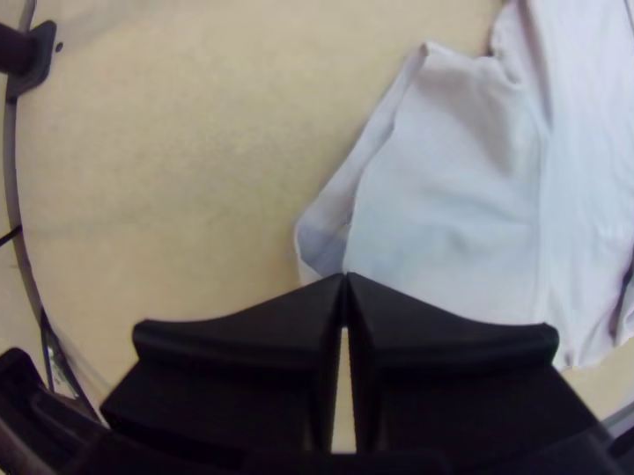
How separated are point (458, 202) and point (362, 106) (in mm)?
70

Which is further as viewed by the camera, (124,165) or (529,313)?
(529,313)

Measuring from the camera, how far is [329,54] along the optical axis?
12.7cm

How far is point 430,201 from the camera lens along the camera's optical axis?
0.141 metres

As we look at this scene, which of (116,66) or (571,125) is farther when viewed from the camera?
(571,125)

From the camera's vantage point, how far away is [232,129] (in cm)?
13.2

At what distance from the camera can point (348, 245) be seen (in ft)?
0.434

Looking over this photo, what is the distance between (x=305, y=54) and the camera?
0.415 feet

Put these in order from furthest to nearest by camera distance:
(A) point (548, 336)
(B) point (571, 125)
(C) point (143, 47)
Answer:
(B) point (571, 125)
(C) point (143, 47)
(A) point (548, 336)

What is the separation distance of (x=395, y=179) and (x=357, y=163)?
0.066 feet

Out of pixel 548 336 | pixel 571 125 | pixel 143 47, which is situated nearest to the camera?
pixel 548 336

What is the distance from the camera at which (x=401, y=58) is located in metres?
0.130

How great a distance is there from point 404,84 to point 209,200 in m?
0.113

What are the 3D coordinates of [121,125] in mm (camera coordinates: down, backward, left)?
(-54, -125, 103)

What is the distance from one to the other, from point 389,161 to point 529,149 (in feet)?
0.303

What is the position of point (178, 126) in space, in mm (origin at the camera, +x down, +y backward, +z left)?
(-52, -129, 69)

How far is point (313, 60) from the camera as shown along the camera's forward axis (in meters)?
0.128

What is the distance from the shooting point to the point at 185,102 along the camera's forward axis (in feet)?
0.415

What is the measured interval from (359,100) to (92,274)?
178mm

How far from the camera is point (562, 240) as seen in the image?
0.164 meters

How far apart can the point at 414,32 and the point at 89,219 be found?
0.676 feet

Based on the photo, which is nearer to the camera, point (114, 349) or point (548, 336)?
point (548, 336)

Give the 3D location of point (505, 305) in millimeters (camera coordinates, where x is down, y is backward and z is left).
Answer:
(44, -151, -110)
